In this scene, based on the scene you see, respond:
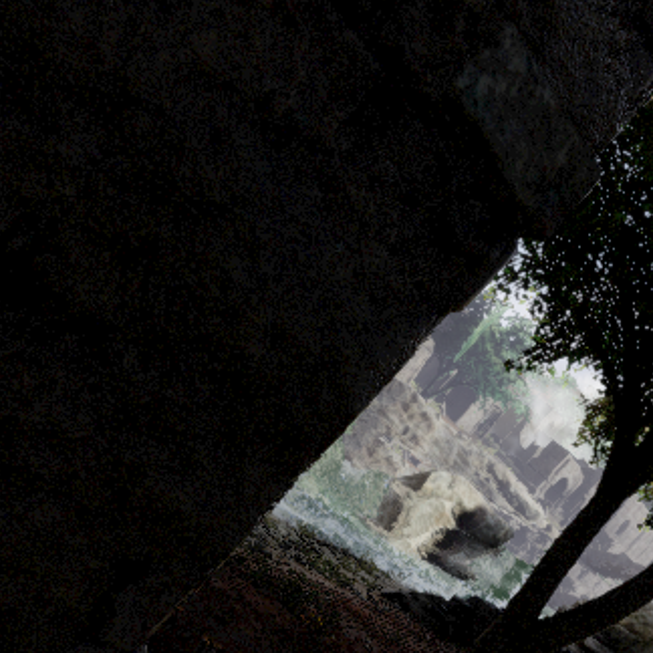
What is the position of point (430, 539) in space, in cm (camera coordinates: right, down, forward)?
(460, 940, 2735)

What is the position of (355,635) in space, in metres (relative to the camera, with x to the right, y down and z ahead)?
(0.39, 3.99, 8.05)

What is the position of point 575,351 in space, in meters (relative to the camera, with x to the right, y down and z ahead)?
(3.51, 0.36, 8.61)

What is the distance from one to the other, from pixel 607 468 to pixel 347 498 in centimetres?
1958

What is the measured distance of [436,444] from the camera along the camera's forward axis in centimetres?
4816

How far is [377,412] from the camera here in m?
46.5

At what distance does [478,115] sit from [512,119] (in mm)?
136

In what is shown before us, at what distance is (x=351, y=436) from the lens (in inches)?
1497

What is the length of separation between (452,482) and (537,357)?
1935 centimetres

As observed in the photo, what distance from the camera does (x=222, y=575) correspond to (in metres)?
7.41

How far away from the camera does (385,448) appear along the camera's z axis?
42.5 m

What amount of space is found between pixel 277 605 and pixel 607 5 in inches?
275

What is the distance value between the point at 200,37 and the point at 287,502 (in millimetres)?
16731

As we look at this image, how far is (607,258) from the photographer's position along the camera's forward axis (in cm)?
727

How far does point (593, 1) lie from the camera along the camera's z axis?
218cm

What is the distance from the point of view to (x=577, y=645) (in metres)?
19.8

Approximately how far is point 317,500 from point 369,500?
6626 millimetres

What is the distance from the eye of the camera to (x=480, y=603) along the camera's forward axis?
12325mm
